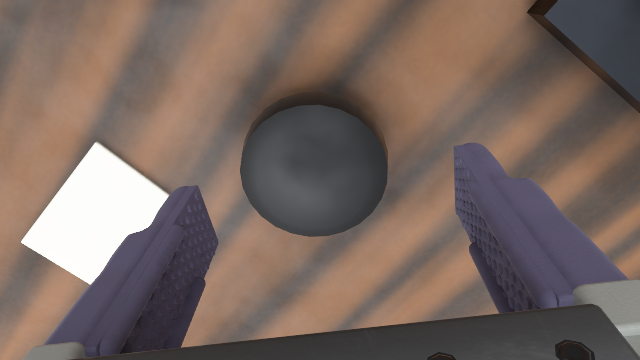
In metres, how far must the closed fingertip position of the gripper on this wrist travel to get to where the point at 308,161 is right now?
0.044

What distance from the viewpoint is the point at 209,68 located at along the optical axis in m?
0.209

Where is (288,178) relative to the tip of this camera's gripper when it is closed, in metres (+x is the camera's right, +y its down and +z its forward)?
(-0.019, -0.007, 0.045)

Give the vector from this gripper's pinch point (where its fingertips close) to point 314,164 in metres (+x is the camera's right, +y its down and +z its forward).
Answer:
(-0.006, -0.014, 0.041)

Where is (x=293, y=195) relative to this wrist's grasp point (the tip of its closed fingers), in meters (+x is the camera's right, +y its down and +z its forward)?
(-0.016, 0.001, 0.049)

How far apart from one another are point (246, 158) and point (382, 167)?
0.223 ft

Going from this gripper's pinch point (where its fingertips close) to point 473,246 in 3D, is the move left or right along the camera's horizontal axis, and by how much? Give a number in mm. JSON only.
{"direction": "right", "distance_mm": 46}

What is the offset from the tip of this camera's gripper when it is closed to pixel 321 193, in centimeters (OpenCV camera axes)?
(-0.2, 0.0, 4.8)

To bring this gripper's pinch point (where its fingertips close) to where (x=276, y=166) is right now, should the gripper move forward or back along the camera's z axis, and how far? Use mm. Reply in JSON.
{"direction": "forward", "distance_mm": 42}

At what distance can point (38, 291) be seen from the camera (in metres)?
0.285

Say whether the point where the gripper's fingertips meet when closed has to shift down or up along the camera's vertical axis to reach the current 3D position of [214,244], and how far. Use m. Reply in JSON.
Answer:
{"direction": "down", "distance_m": 0.019}

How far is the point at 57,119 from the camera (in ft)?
0.735

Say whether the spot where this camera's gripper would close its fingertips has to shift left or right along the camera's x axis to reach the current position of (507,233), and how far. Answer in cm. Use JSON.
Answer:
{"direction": "right", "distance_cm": 4.2}

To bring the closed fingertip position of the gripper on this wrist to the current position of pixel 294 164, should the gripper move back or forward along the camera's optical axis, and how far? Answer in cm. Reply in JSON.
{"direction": "forward", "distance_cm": 4.1}

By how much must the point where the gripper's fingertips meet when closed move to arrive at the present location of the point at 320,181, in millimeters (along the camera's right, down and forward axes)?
(-3, -6, 45)

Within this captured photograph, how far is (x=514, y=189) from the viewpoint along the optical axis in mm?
109

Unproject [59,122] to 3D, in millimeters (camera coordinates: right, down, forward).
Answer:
(-147, -32, 225)

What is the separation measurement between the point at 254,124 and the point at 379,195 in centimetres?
7.4

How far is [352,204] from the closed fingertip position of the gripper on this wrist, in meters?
0.053

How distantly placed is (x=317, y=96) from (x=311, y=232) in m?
0.073
